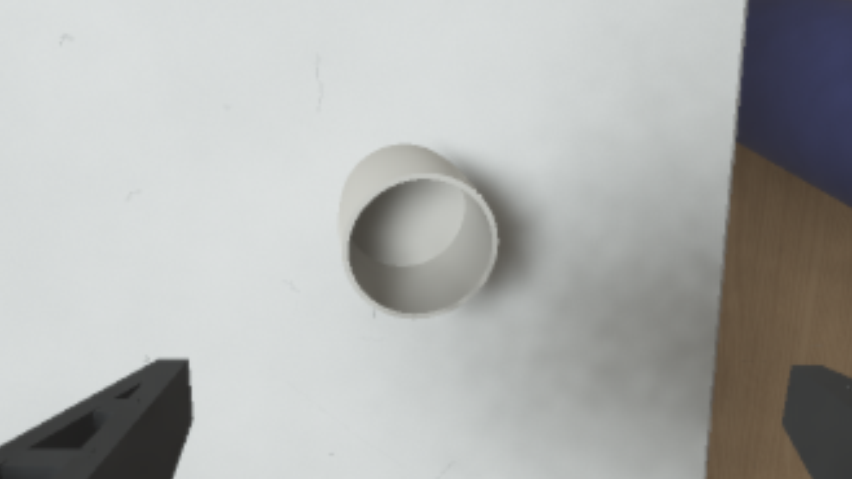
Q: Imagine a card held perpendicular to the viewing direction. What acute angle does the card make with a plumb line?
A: 66 degrees.
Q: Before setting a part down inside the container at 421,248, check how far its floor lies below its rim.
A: 2.5cm.
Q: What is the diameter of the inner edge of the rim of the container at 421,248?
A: 3.3cm.
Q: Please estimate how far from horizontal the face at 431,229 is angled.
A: 0 degrees.
